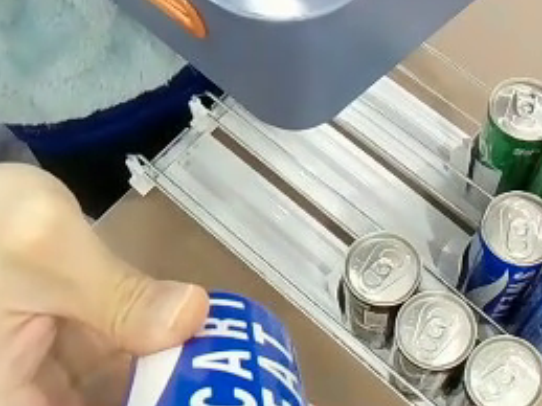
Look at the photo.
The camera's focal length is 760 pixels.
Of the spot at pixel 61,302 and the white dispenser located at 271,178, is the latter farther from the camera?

yes

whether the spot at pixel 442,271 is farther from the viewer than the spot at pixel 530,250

yes

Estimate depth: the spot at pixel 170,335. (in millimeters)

Its depth is about 189 millimetres.

